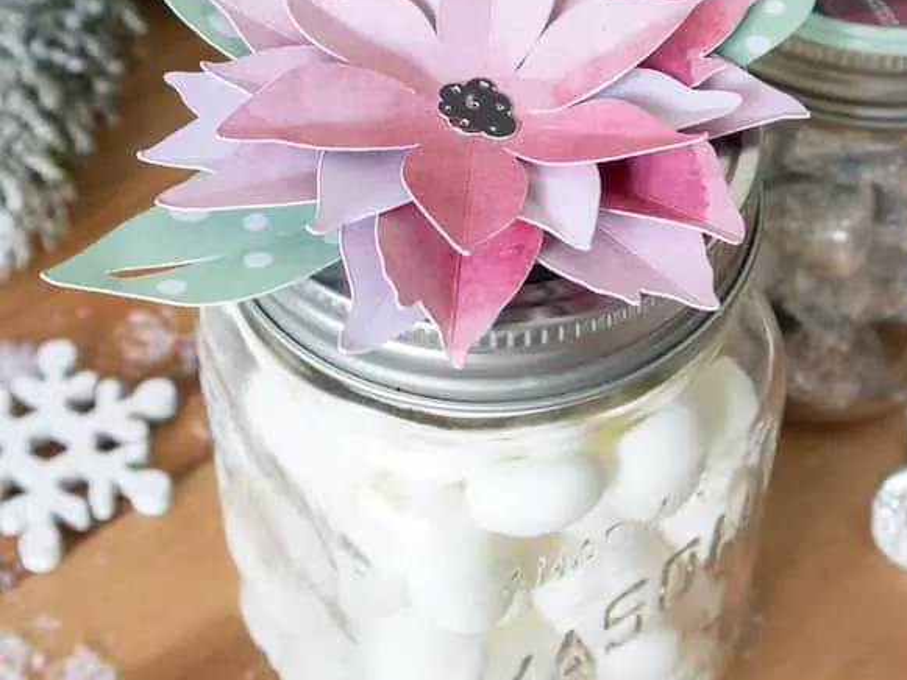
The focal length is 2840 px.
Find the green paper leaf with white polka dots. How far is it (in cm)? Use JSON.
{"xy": [200, 256], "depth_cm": 39.2}
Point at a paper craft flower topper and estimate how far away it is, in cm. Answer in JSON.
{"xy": [453, 109], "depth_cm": 40.2}
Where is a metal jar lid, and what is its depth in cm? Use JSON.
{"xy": [522, 343], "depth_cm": 39.0}
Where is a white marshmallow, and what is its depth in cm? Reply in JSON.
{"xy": [536, 493], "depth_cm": 40.8}
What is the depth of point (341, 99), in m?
0.395
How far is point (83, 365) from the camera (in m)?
0.533
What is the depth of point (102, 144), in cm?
56.4
